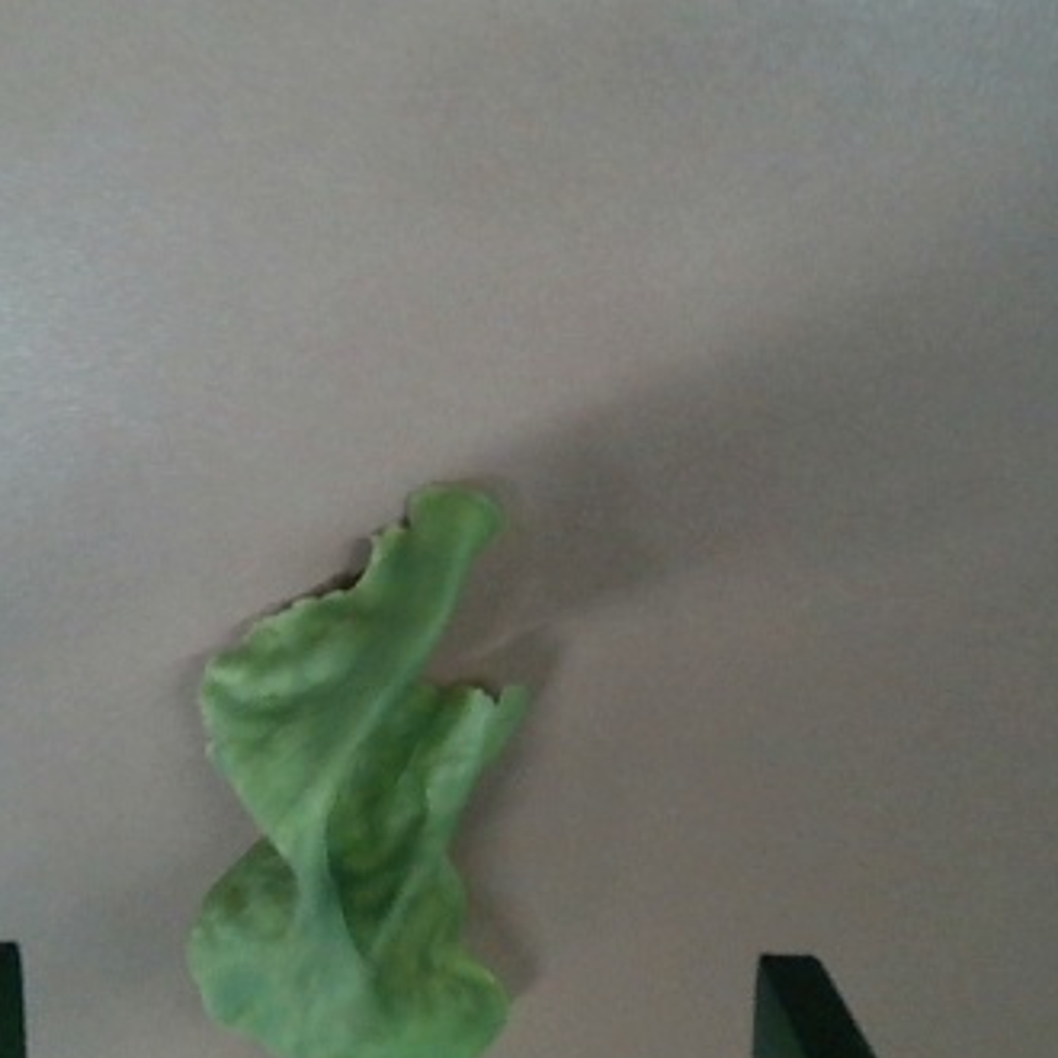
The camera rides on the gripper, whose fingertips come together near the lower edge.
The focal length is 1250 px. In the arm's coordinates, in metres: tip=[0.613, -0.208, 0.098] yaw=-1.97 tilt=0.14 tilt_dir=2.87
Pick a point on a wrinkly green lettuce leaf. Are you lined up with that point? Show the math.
Wrinkly green lettuce leaf: pixel (325, 947)
Spot straight below the gripper: (406, 789)
Gap right in the image: about -0.016 m
Gap up in the image: about -0.025 m
Image right, in the arm's axes = (cos(yaw), sin(yaw)) = (cos(-1.97), sin(-1.97)) = (-0.389, -0.921)
Image up, in the arm's axes = (-sin(yaw), cos(yaw)) = (0.921, -0.389)
Move = gap right * image right + gap up * image up = -0.016 * (-0.389, -0.921) + (-0.025) * (0.921, -0.389) = (-0.017, 0.024) m
Goal = tip + move = (0.613, -0.208) + (-0.017, 0.024) = (0.596, -0.184) m
Length of the move = sqrt((-0.017)^2 + 0.024^2) = 0.029 m
Lined up (within 0.02 m)? 0.029 >= 0.02, so no
